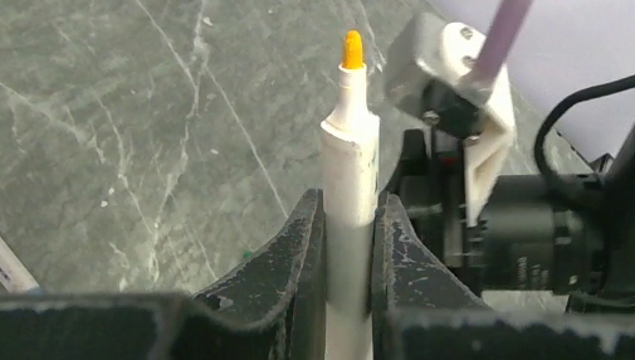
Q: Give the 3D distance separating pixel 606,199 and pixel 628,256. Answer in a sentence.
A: A string stretched from pixel 606,199 to pixel 628,256 would measure 2.5cm.
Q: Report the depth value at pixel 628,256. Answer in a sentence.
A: The depth of pixel 628,256 is 21.6cm.
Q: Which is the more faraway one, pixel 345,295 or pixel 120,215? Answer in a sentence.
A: When pixel 345,295 and pixel 120,215 are compared by camera distance, the farther is pixel 120,215.
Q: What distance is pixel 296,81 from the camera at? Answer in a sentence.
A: Pixel 296,81 sits 52.0cm from the camera.
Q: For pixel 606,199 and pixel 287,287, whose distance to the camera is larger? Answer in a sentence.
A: Between pixel 287,287 and pixel 606,199, the one that lies farther from the camera is pixel 606,199.
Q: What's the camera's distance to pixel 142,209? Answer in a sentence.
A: Pixel 142,209 lies at roughly 38.6cm from the camera.
